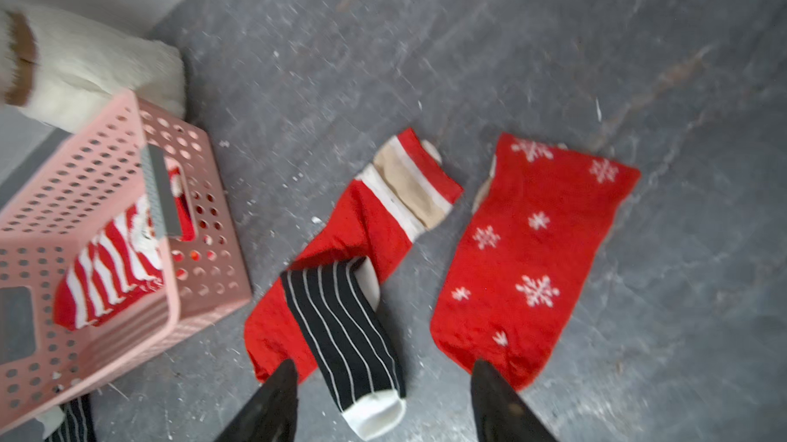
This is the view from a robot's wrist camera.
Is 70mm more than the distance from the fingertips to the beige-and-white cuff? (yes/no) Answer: No.
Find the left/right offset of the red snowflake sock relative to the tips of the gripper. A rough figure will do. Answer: Right 88mm.
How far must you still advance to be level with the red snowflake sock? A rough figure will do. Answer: 93mm.
